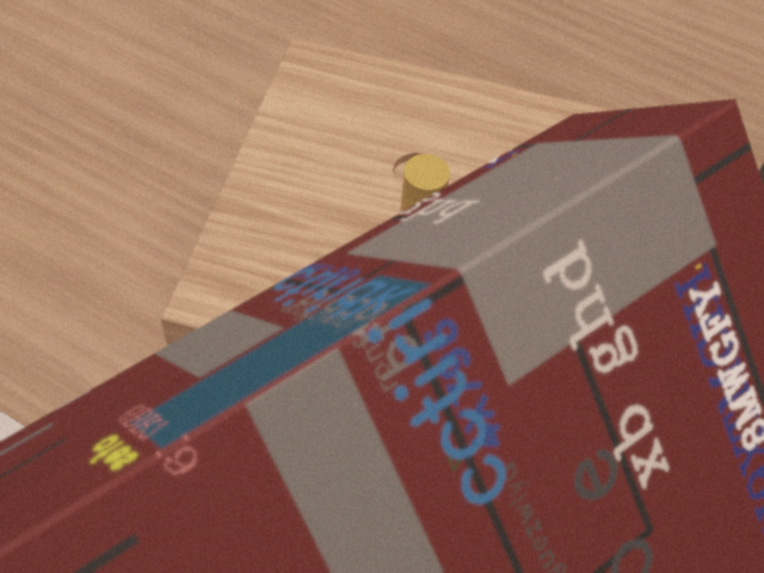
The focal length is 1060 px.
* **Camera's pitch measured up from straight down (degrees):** 34°
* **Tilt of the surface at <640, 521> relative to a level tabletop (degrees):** 45°
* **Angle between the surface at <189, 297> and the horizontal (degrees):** 0°
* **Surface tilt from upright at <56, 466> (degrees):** 45°
